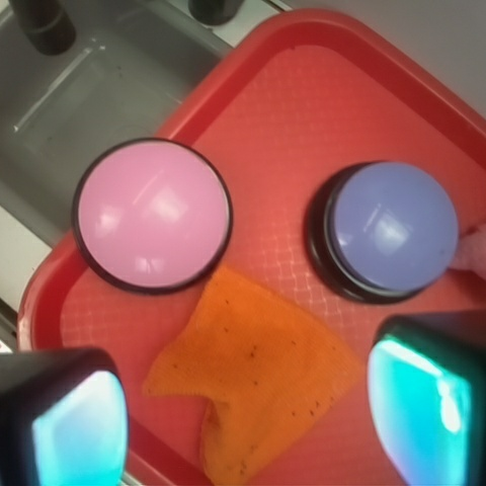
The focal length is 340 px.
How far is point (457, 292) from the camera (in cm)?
20.8
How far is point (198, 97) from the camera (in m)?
0.20
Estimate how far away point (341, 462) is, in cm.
19.0
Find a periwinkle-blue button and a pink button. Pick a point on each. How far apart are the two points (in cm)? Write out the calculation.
Periwinkle-blue button: pixel (394, 226), depth ~ 17.5 cm
Pink button: pixel (151, 215), depth ~ 16.2 cm
Gap across the image ~ 12.5 cm
Depth gap = 17.5 - 16.2 = 1.3 cm
Straight-line distance = sqrt(gap across the image**2 + depth gap**2) = sqrt(12.5**2 + 1.3**2) = 12.6 cm
